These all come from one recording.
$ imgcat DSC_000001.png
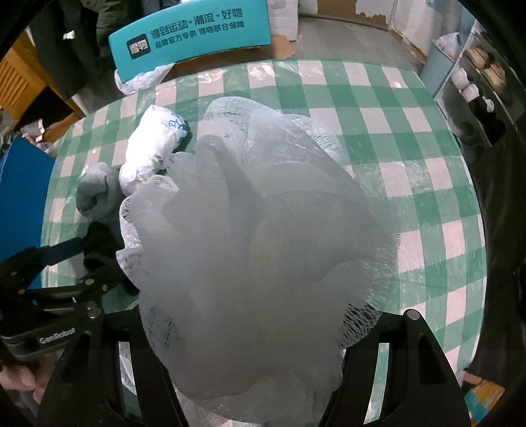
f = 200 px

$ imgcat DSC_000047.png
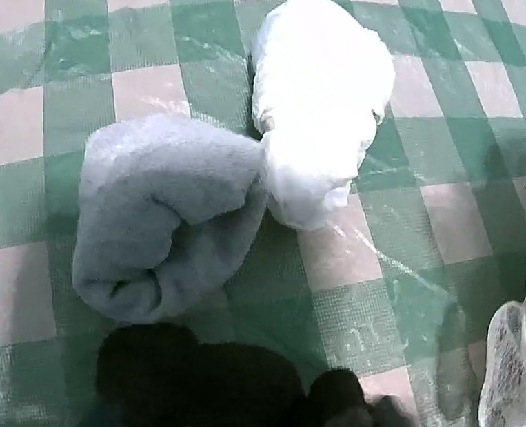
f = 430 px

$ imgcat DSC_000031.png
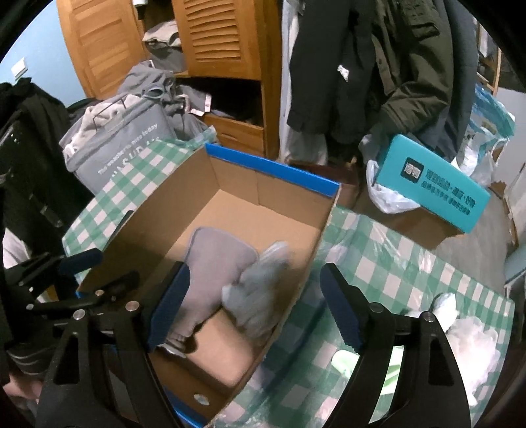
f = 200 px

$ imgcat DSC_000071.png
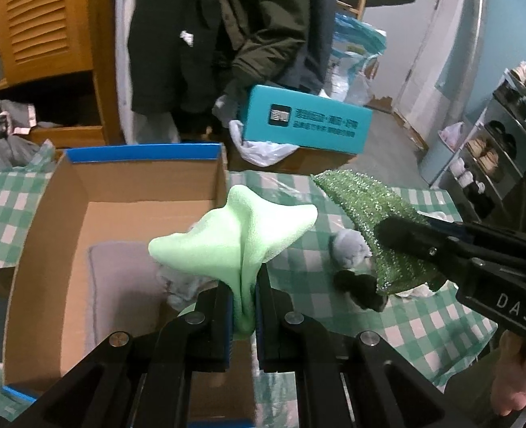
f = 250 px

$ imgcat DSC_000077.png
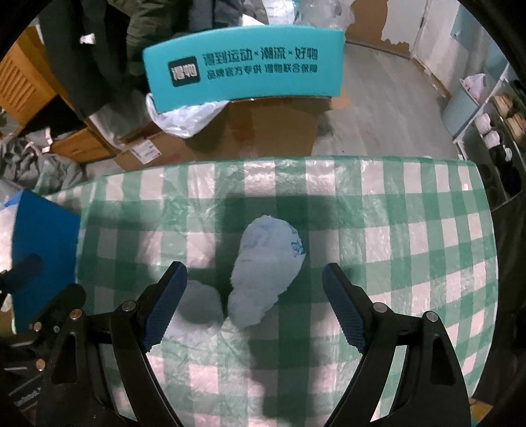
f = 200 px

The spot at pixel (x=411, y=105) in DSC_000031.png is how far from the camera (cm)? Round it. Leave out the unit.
29
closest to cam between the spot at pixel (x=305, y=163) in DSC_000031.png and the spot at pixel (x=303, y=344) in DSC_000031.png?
spot at pixel (x=303, y=344) in DSC_000031.png
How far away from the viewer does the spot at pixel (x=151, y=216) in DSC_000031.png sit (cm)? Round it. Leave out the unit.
27
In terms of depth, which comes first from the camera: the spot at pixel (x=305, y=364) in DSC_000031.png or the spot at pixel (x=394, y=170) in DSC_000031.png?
spot at pixel (x=305, y=364) in DSC_000031.png
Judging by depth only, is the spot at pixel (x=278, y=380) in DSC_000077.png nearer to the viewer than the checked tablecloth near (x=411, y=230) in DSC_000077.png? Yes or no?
yes
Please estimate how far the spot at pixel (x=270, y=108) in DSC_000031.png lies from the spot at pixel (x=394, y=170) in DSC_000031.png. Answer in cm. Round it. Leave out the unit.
50
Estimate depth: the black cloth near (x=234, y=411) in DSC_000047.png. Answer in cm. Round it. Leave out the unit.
10
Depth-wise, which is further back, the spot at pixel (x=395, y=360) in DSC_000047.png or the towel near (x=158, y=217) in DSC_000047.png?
spot at pixel (x=395, y=360) in DSC_000047.png
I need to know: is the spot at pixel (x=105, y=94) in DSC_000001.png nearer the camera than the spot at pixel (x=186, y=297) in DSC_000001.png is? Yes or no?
no
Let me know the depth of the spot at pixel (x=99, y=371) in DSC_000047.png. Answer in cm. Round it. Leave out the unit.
12
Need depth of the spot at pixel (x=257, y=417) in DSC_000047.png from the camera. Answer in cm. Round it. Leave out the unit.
10
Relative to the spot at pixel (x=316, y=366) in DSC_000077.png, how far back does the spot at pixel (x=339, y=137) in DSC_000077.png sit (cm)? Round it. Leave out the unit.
50
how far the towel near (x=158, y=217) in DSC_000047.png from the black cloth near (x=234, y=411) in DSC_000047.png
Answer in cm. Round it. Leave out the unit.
5
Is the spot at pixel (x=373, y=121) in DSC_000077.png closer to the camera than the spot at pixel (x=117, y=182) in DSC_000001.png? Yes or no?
no
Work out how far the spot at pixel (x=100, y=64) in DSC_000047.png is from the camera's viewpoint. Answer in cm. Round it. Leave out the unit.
16
